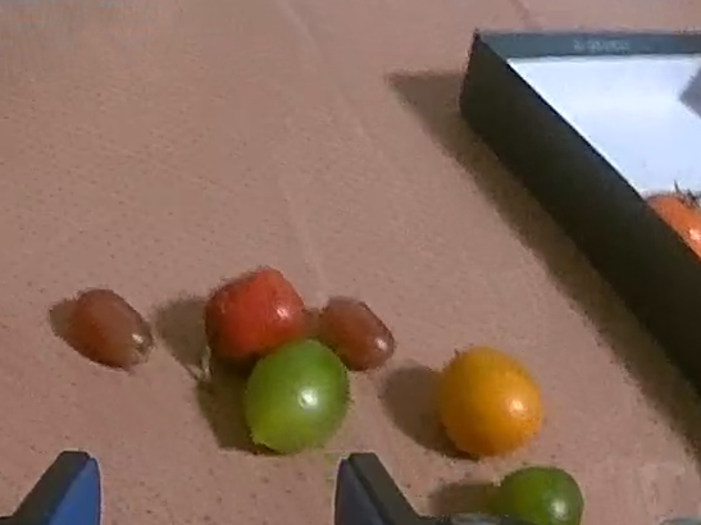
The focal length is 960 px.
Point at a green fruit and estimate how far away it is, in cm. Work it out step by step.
Pixel: (296, 395)
Edges: (241, 409), (350, 384)
Apparent size = sqrt((350 - 241)^2 + (409 - 384)^2) = 112 px
True size: about 3.2 cm
Depth = focal length * true size / apparent size = 960 * 3.2 / 112 = 27.4 cm
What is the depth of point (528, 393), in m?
0.270
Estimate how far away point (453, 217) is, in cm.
37.8
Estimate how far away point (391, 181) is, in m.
0.392
